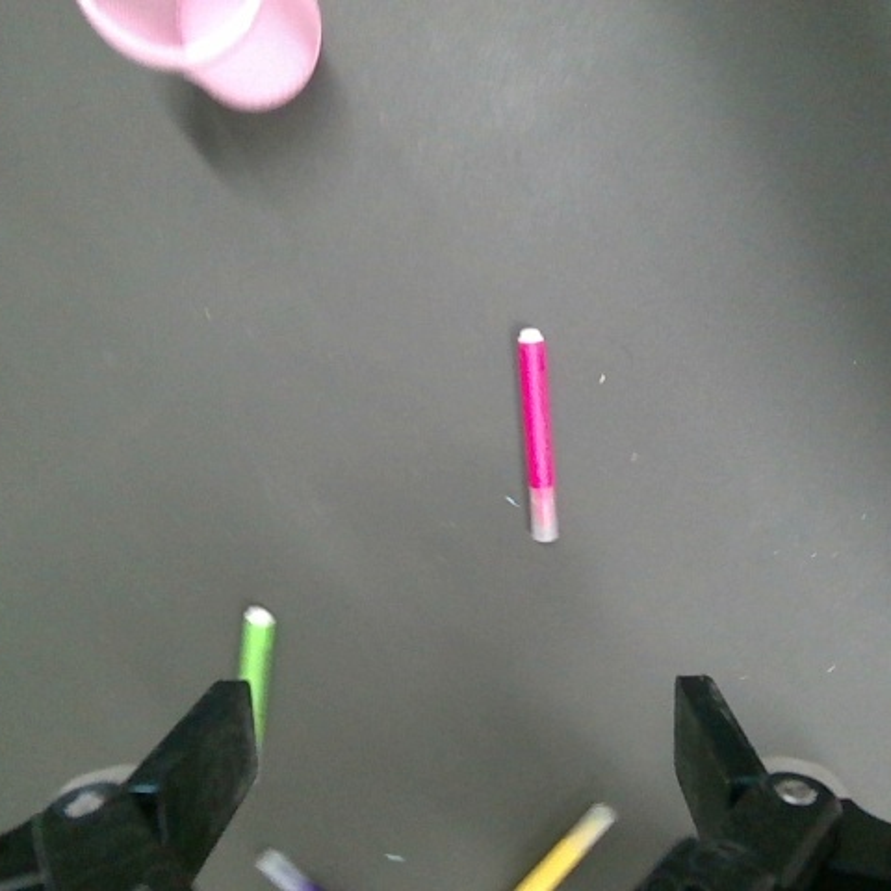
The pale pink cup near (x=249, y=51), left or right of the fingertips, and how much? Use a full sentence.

Measured sideways from the fingers, the position of the pale pink cup near (x=249, y=51) is 11.5 cm left.

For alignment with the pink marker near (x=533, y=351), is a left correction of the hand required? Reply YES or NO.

NO.

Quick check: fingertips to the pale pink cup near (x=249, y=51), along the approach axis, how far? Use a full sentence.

Looking down the gripper's axis, the fingertips are behind the pale pink cup near (x=249, y=51) by 19.5 cm.

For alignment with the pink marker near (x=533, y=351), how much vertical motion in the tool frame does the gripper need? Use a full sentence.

The up/down move of the end effector in its own frame that lines it up with the pink marker near (x=533, y=351) is 9.9 cm up.

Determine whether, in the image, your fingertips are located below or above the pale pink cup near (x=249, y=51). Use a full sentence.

The fingertips appear below the pale pink cup near (x=249, y=51) in the image.

